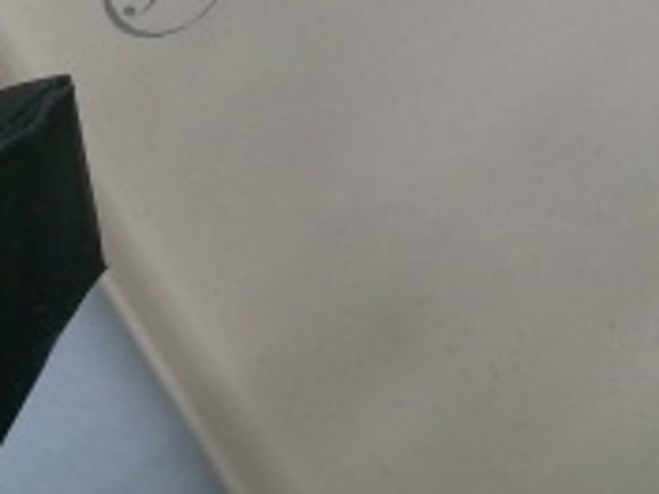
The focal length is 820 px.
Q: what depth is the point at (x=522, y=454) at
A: Around 14.9cm
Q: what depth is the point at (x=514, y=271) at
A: Around 15.9cm
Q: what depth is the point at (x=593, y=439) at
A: Around 14.9cm
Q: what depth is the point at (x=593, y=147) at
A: Around 16.5cm
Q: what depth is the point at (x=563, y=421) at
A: Around 15.0cm
